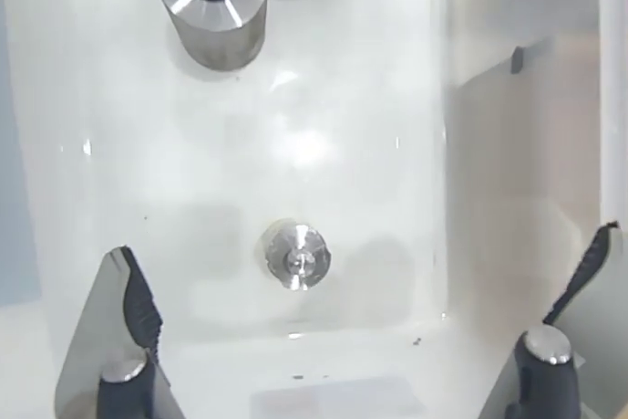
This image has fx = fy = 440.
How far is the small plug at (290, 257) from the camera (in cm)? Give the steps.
True size ≈ 2.4 cm
Edge pixels: (272, 275), (317, 231)
Size in pixels = √((317 - 272)² + (275 - 231)²) = 63 px
Distance from the camera = focal length · true size / size in pixels = 440 · 2.4 / 63 = 16.8 cm
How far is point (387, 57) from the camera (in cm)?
21.2
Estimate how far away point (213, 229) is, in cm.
20.3
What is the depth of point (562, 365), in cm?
8.4
